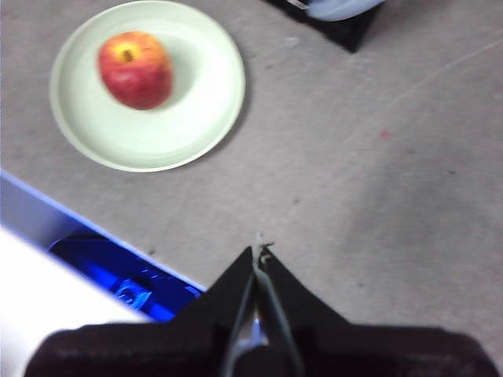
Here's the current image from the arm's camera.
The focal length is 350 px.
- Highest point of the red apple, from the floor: 69 millimeters
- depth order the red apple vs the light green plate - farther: The light green plate
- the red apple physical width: 66 millimeters
